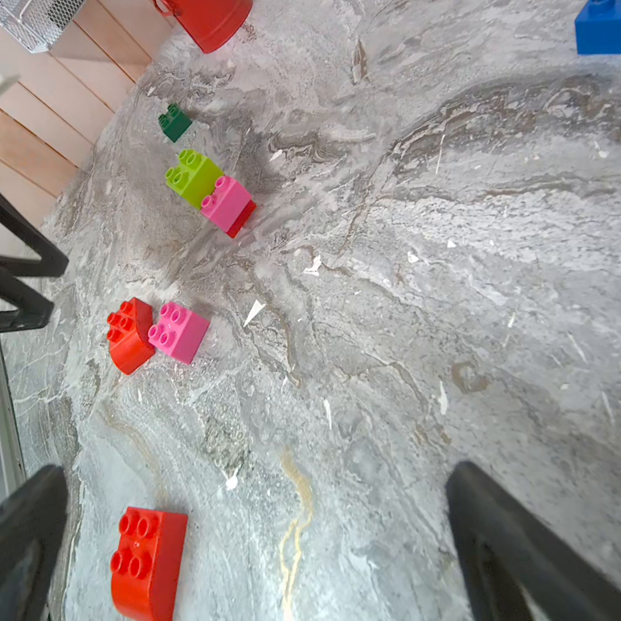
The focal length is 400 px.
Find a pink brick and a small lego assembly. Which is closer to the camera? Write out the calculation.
Pink brick: at (178, 333), depth ≈ 27.8 cm
Small lego assembly: at (150, 548), depth ≈ 20.9 cm
Comparison: 20.9 < 27.8
Closer: small lego assembly
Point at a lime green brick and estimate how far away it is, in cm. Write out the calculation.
Location: (194, 175)
Edges: (179, 193), (207, 158)
Span in pixels = sqrt((207 - 179)^2 + (193 - 158)^2) = 45 px
True span ≈ 3.1 cm
Depth = focal length * true span / span in pixels = 400 * 3.1 / 45 = 27.6 cm
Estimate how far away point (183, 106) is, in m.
0.522
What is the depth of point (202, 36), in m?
0.530
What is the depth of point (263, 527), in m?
0.197
